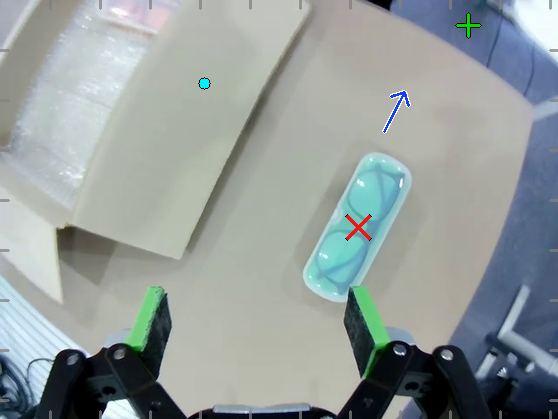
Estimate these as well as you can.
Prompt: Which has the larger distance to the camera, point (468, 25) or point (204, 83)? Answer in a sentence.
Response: Comparing how far point (468, 25) and point (204, 83) are from the camera, the farther is point (468, 25).

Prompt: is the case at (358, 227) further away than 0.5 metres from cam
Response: No.

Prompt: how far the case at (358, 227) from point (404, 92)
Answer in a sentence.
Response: The Euclidean distance from the case at (358, 227) to point (404, 92) measures 0.172 metres.

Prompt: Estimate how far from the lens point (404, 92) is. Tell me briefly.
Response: The camera's distance to point (404, 92) comes out to 0.332 metres.

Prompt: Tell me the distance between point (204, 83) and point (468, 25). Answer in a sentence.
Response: The direct distance between point (204, 83) and point (468, 25) works out to 1.576 metres.

